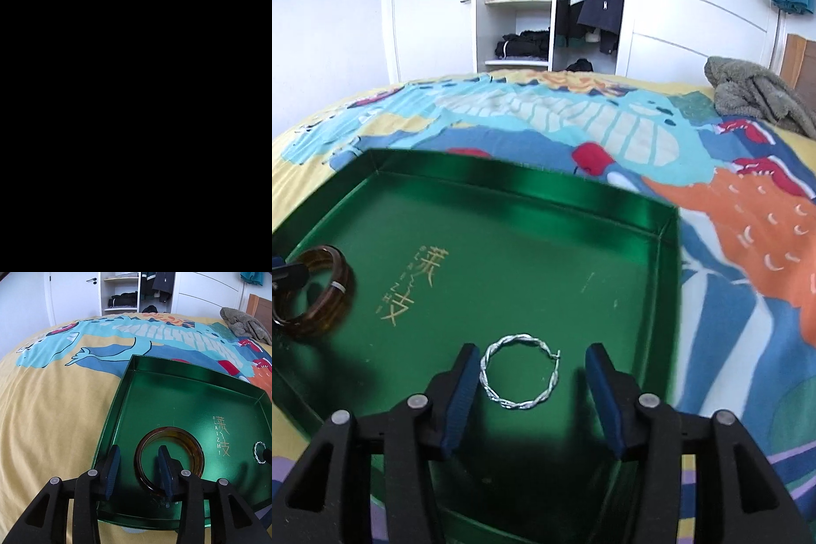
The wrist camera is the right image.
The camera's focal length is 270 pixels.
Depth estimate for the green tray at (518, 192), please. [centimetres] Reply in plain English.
The green tray at (518, 192) lies at roughly 21.0cm from the camera.
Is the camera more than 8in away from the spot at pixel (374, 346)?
no
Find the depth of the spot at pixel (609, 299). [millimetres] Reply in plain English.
Seen from the camera, the spot at pixel (609, 299) lies at a depth of 160mm.
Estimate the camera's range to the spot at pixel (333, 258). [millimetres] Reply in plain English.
The distance from the camera to the spot at pixel (333, 258) is 148mm.
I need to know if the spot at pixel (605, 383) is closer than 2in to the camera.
no
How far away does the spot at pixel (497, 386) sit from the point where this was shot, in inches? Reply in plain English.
Along the camera's viewing axis, the spot at pixel (497, 386) is 4.8in out.
